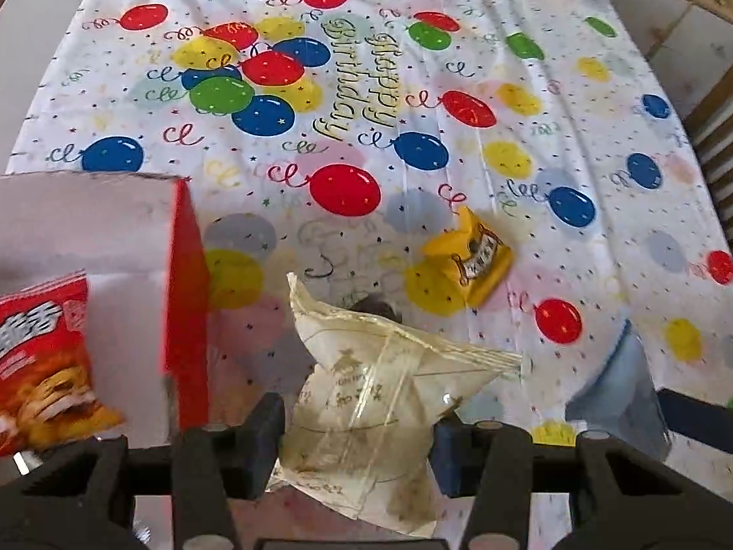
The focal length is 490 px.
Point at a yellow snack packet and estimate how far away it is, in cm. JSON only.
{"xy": [471, 255], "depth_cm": 31.8}
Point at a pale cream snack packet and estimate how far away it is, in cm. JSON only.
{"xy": [358, 437], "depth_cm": 13.1}
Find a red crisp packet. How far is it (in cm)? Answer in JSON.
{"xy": [19, 355], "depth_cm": 21.0}
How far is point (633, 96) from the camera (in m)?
0.463
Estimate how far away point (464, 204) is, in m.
0.357
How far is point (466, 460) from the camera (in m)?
0.098
